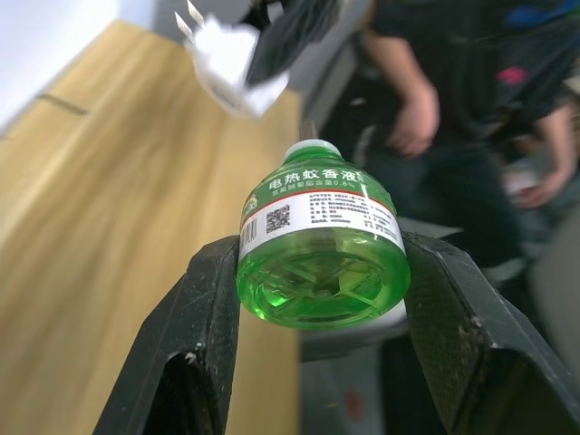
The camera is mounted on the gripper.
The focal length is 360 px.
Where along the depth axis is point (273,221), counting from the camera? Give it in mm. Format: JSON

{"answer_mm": 83}

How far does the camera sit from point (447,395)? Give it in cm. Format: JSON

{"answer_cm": 7}

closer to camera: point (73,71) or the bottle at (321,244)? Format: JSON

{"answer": "bottle at (321,244)"}

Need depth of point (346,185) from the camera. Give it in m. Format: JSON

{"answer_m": 0.09}

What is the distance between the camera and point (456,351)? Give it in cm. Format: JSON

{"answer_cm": 7}

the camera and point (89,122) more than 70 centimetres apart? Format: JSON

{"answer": false}

